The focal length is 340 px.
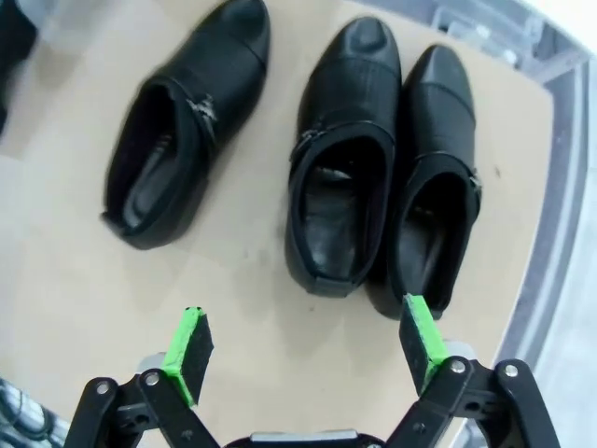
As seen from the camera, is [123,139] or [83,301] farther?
[83,301]

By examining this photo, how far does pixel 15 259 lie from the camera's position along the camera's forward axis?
1.031ft

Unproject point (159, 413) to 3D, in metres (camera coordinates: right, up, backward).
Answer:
(-0.037, -0.048, -0.076)

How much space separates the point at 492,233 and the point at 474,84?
16.8cm

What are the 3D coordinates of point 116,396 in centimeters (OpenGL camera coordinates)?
(-5.4, -4.8, -8.1)

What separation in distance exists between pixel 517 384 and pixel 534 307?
1586mm

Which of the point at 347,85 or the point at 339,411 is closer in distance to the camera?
the point at 347,85

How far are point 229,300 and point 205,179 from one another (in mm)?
117

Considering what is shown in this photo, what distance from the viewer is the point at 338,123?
0.234 meters

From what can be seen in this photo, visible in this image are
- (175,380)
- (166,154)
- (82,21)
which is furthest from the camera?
(82,21)

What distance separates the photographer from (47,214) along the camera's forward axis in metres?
0.314

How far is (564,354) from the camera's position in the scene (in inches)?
39.21

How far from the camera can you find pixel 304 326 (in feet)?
1.050

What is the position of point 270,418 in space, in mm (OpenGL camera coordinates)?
(-30, -196, -322)

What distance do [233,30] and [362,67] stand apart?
0.421 feet

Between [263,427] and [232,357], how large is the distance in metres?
0.089

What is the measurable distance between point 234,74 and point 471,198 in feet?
0.734

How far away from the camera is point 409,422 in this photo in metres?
0.071

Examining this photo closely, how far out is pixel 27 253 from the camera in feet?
1.032

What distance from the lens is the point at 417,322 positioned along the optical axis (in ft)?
0.371

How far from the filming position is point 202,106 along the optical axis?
24.3 centimetres

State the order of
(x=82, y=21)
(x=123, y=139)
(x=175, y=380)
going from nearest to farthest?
1. (x=175, y=380)
2. (x=123, y=139)
3. (x=82, y=21)

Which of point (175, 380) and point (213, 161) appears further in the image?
point (213, 161)
